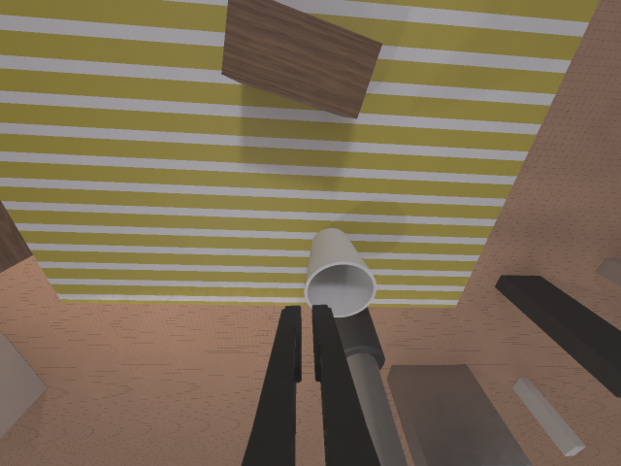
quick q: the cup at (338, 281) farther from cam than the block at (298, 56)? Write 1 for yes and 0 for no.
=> 1
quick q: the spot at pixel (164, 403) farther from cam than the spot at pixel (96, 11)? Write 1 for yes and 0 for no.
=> 1
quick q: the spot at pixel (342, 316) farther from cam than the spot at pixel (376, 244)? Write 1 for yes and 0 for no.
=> 0
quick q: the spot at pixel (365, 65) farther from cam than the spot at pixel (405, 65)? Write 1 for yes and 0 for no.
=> 0
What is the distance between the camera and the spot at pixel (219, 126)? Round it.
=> 23 cm
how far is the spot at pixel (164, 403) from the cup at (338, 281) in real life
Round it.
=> 244 cm
